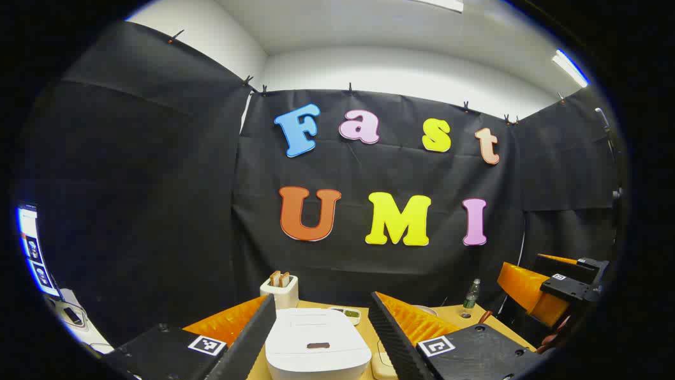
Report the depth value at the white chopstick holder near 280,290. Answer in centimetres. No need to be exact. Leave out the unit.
64
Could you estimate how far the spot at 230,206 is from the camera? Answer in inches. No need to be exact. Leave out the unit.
37
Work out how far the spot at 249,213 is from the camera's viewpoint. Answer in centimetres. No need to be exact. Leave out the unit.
96
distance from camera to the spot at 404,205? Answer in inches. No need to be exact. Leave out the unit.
38
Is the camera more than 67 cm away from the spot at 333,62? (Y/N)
Y
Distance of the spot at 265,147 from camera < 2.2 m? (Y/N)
Y
